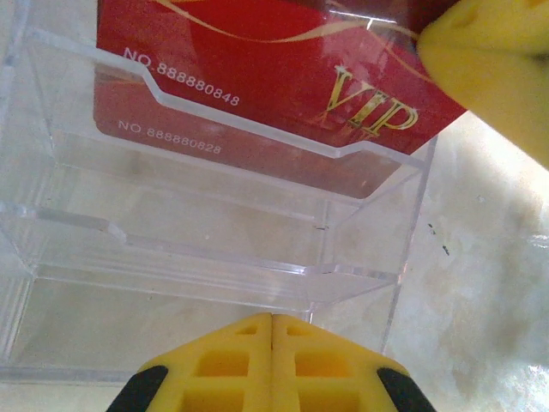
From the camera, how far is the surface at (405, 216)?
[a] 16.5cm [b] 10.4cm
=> [a]
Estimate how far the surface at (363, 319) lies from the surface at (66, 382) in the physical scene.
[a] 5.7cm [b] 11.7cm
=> [b]
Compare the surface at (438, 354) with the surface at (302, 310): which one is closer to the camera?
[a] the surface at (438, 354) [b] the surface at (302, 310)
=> [b]
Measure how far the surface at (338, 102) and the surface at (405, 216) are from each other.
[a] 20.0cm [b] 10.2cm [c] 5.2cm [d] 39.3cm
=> [b]
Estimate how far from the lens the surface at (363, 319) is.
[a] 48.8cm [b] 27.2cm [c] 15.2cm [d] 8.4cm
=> [c]
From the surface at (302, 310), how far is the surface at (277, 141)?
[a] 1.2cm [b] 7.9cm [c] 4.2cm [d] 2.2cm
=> [b]
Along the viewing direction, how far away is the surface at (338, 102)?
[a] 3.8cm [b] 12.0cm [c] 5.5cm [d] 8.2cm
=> [d]
